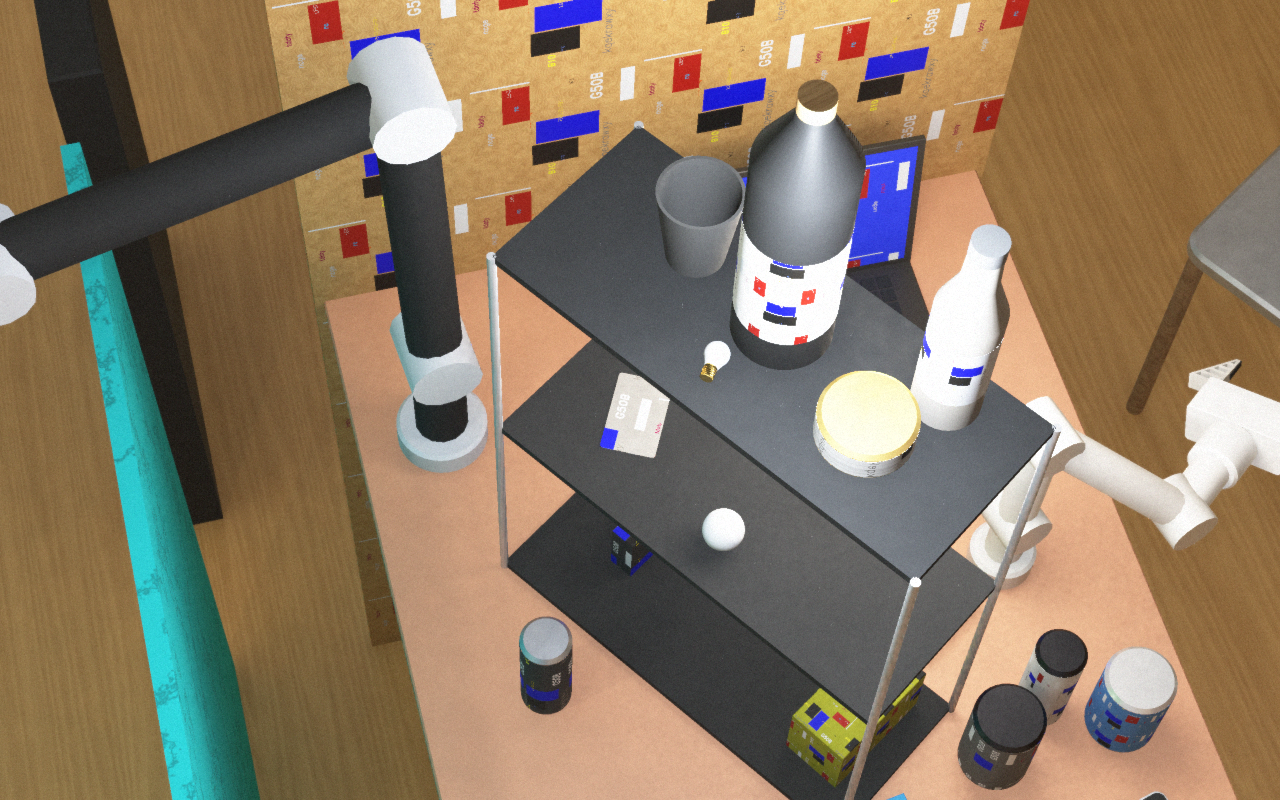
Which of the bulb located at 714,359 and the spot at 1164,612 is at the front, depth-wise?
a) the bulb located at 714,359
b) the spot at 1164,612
a
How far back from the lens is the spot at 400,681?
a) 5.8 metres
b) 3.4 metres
b
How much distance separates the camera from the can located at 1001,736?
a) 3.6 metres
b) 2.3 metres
b
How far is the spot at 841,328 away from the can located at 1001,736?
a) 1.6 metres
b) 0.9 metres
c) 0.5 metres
c
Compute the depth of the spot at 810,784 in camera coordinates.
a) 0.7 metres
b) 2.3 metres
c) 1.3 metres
b
